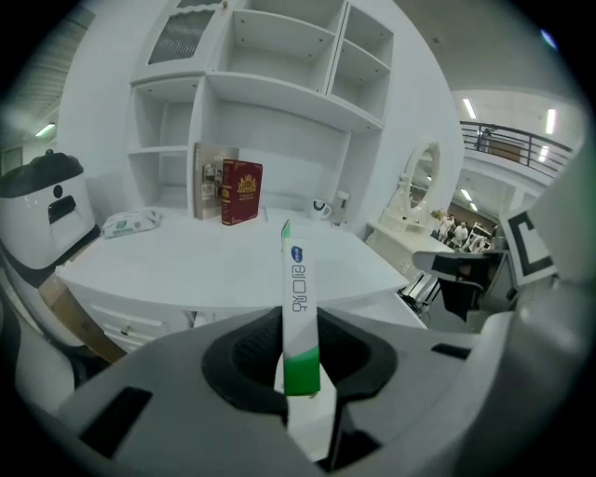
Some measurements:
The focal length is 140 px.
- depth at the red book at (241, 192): 0.471 metres.
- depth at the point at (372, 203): 0.967 metres.
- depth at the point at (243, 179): 0.455 metres.
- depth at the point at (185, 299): 0.199 metres.
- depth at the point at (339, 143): 0.695 metres.
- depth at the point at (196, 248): 0.329 metres.
